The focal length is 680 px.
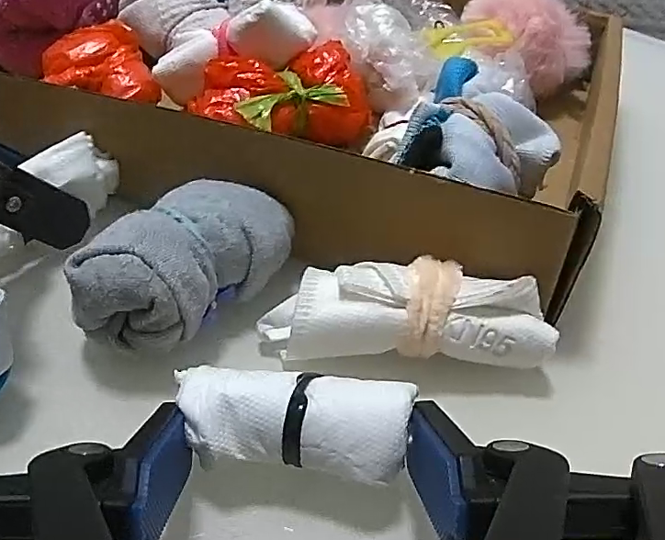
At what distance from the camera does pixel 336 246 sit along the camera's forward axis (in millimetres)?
217

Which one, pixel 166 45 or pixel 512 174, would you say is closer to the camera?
pixel 512 174

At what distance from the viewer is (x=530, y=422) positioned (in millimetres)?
179

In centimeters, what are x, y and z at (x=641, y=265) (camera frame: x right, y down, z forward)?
(11.7, -0.1, 23.9)

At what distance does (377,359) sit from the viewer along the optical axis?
194 mm

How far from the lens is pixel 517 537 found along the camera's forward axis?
7.6cm

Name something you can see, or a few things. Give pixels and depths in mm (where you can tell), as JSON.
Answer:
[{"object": "peach band", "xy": [418, 315]}, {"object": "cardboard box", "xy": [358, 209], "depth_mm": 206}, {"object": "grey rolled towel", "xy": [174, 269], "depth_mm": 171}]

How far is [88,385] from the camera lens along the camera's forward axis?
180mm

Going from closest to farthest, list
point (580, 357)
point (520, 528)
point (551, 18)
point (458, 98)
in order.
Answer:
1. point (520, 528)
2. point (580, 357)
3. point (458, 98)
4. point (551, 18)

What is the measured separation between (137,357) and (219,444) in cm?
6.2

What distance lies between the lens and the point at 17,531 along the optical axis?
90 mm

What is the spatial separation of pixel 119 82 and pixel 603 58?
0.216 m

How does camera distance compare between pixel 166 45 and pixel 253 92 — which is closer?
pixel 253 92

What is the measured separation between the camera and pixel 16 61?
12.49 inches

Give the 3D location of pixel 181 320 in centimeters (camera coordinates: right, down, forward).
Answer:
(-3.9, 1.3, 17.5)

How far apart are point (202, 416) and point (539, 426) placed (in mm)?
94

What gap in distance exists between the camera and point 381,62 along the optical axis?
10.85 inches
